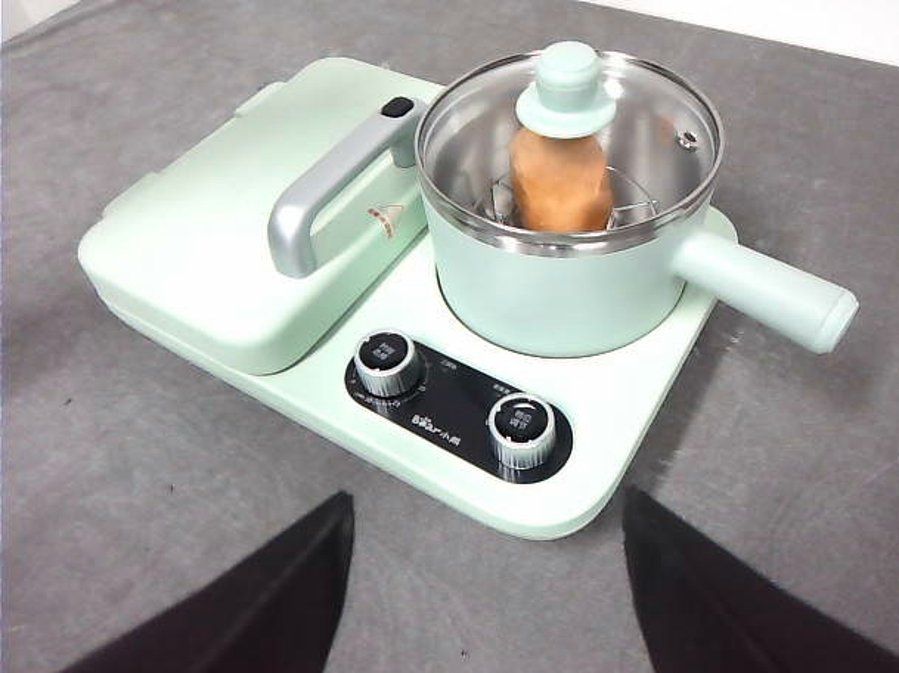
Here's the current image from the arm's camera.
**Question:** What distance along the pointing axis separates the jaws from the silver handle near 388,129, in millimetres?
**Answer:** about 310 millimetres

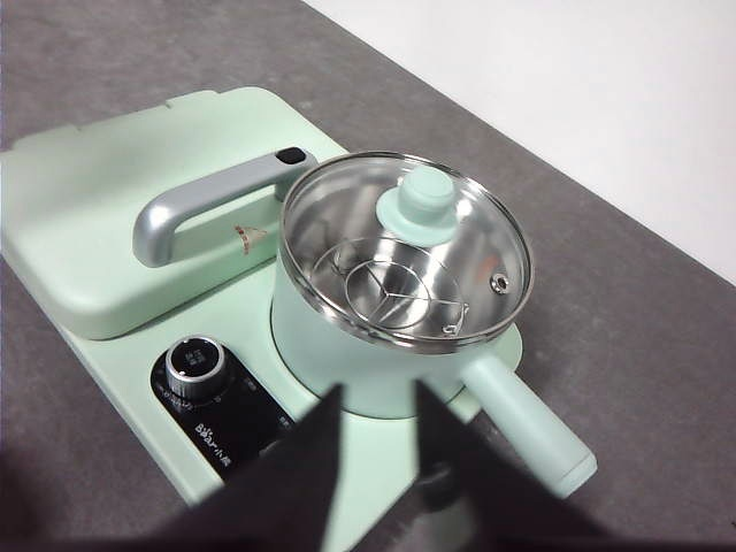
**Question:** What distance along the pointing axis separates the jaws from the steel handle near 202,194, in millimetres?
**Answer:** about 216 millimetres

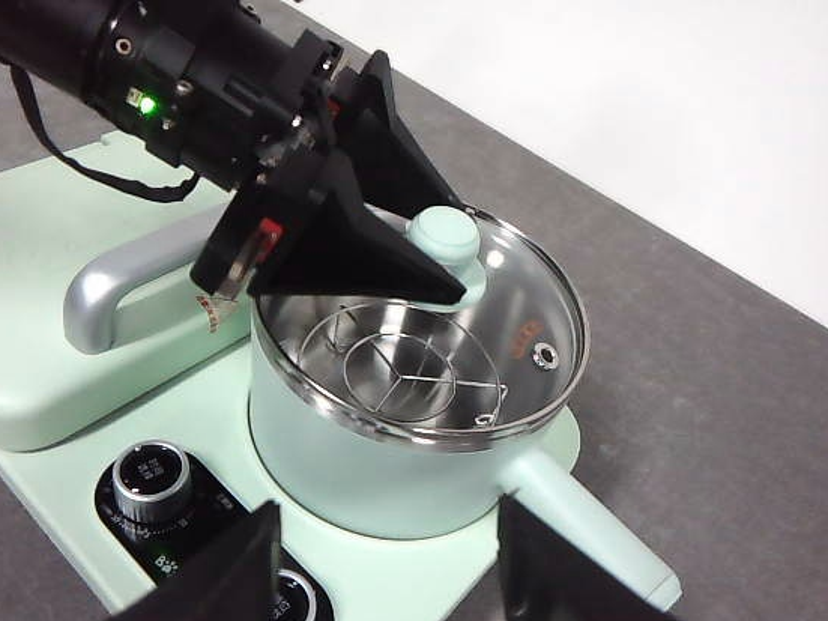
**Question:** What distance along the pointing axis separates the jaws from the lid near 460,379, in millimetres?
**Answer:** about 231 millimetres

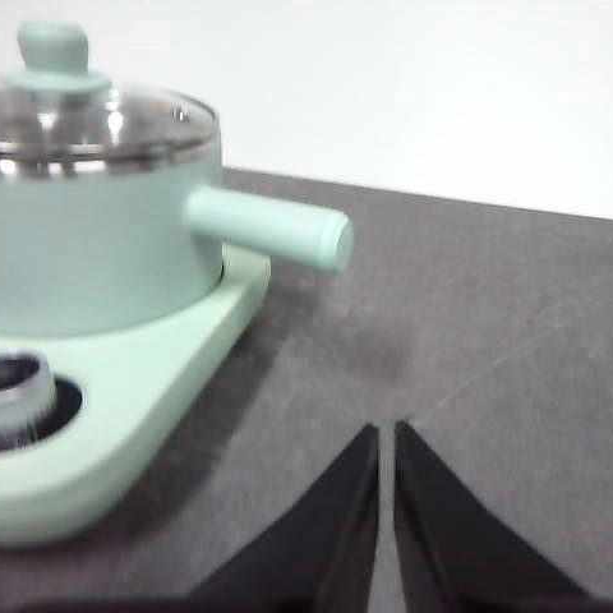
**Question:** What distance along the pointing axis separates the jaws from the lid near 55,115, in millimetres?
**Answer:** about 175 millimetres

